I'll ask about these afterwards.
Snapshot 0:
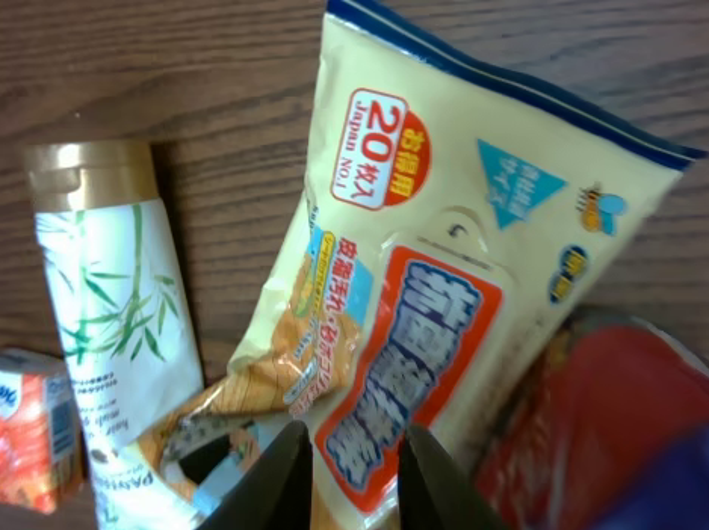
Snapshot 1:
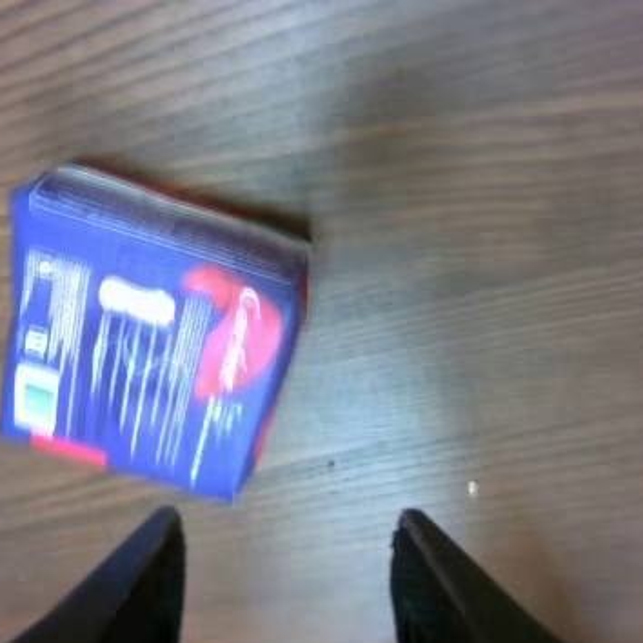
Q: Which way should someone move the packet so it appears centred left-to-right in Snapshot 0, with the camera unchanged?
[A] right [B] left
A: [A] right
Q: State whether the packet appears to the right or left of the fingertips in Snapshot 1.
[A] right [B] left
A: [B] left
